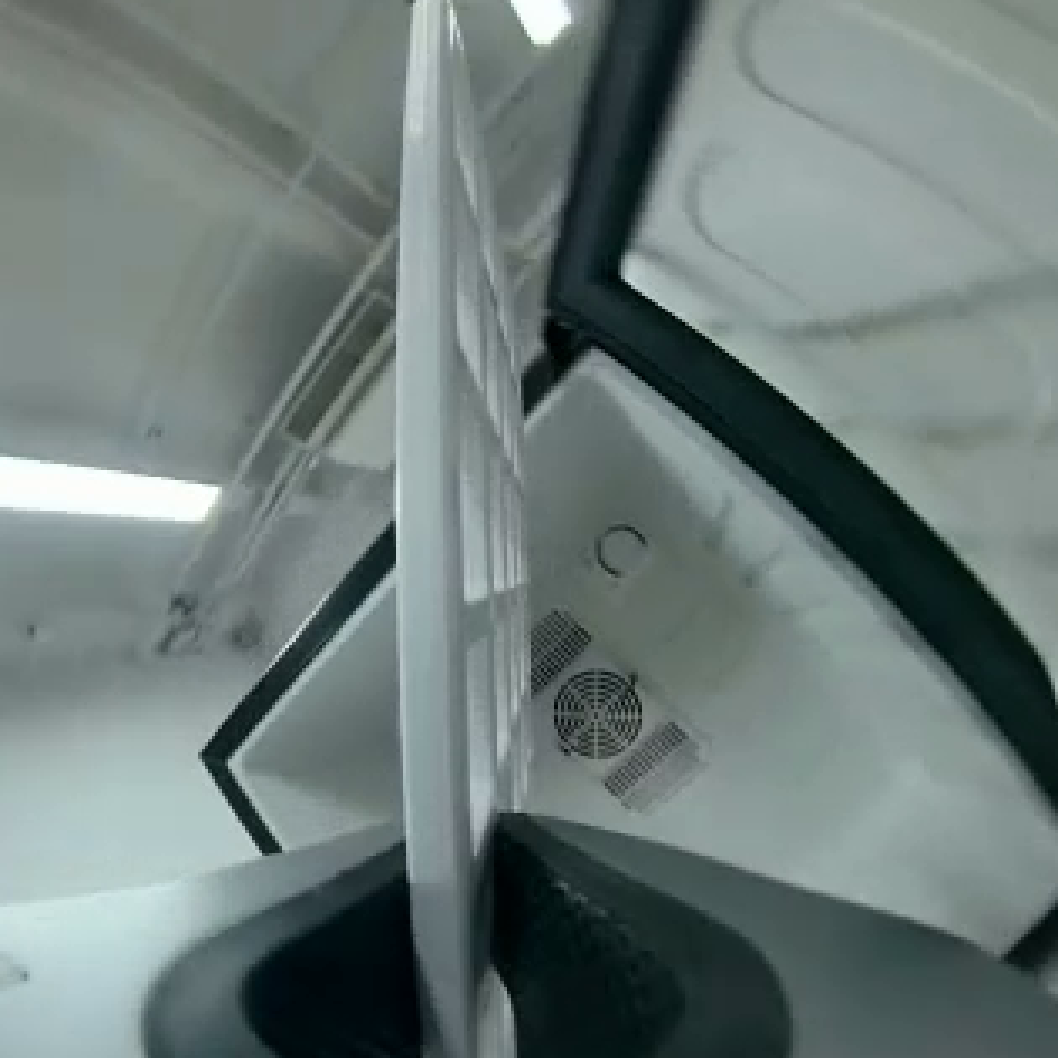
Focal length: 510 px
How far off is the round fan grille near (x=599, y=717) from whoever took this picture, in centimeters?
44.5 centimeters, roughly.
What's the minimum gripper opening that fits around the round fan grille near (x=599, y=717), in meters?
I'd put it at 0.080 meters.
